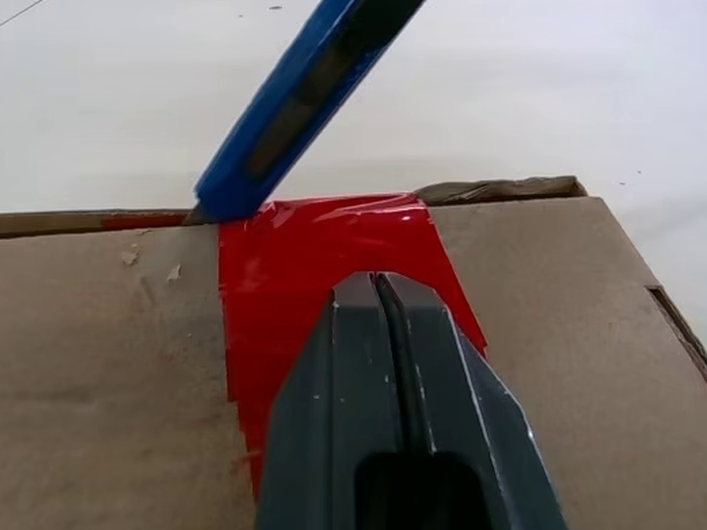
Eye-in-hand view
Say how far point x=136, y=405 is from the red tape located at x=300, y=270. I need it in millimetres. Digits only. 38
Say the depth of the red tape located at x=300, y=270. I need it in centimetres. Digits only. 11
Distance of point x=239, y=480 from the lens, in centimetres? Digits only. 8
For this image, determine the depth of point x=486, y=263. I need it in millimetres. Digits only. 114
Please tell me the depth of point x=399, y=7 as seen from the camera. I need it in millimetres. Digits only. 96
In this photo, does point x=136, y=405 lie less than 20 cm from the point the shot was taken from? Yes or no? Yes.
